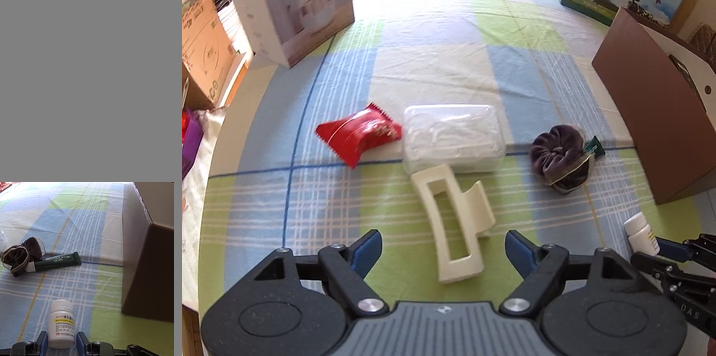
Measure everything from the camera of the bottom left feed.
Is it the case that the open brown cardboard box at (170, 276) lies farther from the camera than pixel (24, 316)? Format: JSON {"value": false}
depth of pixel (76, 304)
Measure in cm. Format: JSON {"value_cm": 19.6}
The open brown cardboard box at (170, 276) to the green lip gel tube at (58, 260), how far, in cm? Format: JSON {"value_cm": 16.1}
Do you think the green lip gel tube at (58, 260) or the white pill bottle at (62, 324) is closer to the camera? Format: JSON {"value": "white pill bottle"}
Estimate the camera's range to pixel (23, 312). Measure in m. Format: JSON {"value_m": 0.185}
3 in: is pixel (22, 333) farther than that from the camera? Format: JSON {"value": true}
